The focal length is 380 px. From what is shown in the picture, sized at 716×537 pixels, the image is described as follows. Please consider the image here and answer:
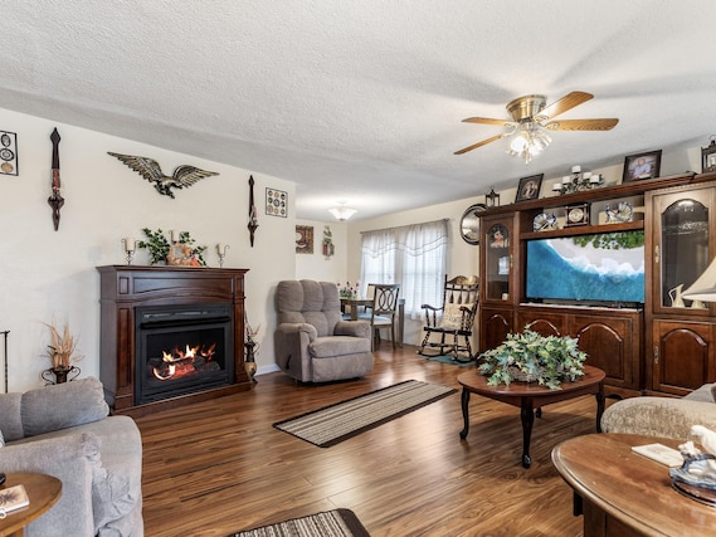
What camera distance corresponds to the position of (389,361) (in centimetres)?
533

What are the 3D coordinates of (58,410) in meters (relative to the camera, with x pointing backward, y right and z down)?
(-1.77, -1.42, 0.67)

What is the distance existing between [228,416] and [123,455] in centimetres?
168

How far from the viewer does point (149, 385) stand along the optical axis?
126 inches

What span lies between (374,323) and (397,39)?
4.59 meters

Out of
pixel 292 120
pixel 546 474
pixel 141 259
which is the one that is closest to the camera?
pixel 546 474

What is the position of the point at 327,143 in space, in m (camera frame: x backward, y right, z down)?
(-3.48, -0.28, -1.13)

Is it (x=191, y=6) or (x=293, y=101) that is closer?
(x=191, y=6)

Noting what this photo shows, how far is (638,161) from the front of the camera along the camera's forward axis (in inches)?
150

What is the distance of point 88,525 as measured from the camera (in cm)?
121

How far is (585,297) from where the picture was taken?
423 centimetres

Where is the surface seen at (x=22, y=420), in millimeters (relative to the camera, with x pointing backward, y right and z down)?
(-1708, -1545, 699)

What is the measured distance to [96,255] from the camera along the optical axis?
3242 millimetres

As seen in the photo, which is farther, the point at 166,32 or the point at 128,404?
the point at 128,404

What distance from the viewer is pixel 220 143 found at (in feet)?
11.4

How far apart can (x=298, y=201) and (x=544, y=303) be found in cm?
365

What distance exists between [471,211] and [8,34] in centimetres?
513

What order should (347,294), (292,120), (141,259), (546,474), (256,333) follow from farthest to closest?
(347,294) > (256,333) > (141,259) > (292,120) > (546,474)

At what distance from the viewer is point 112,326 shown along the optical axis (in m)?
3.05

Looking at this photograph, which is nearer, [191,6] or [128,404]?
[191,6]

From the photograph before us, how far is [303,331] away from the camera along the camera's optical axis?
13.3ft

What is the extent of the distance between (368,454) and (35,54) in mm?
3032

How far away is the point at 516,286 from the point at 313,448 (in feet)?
10.3
